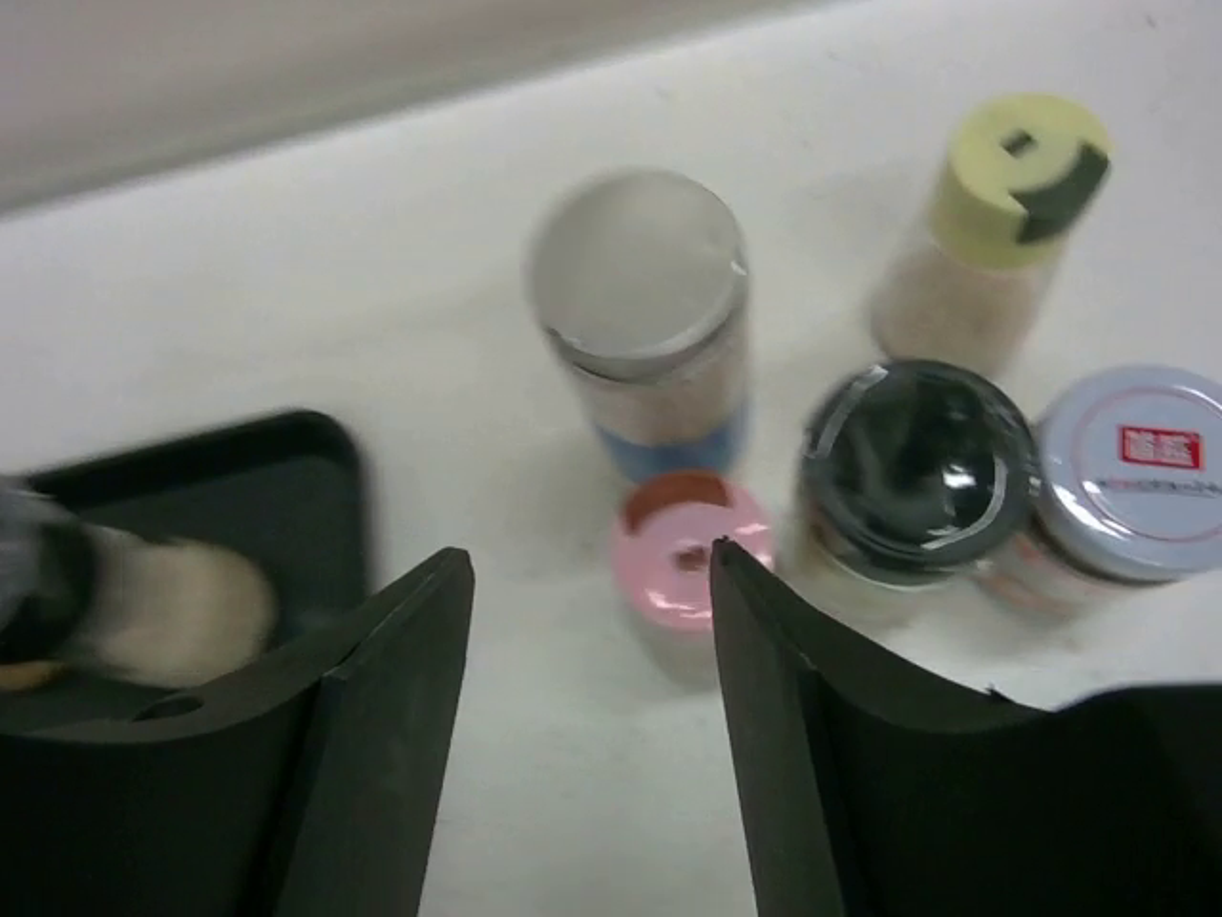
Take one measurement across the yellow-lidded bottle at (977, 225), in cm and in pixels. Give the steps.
Actual size ≈ 4.6 cm
Endpoints: (930, 202), (1055, 265)
Size in the image = √((1055 − 930)² + (265 − 202)²) = 140 px
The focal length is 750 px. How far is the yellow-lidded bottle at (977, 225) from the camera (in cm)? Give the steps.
Depth = focal length × actual size / size in the image = 750 × 4.6 / 140 = 24.6 cm
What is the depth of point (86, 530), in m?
0.252
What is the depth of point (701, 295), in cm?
18.6
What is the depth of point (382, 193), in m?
0.408
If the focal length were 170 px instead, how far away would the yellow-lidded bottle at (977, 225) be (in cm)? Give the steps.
Depth = focal length × actual size / size in the image = 170 × 4.6 / 140 = 5.6 cm
